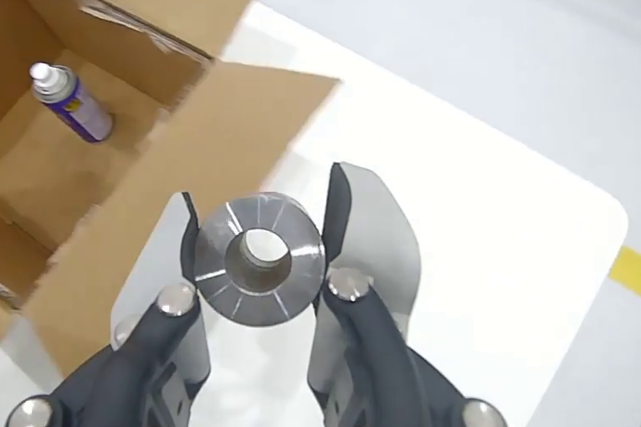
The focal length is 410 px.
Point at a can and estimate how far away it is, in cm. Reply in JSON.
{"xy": [57, 84], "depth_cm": 38.8}
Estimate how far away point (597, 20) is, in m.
1.191
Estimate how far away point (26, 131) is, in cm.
50.0
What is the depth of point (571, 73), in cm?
112.6
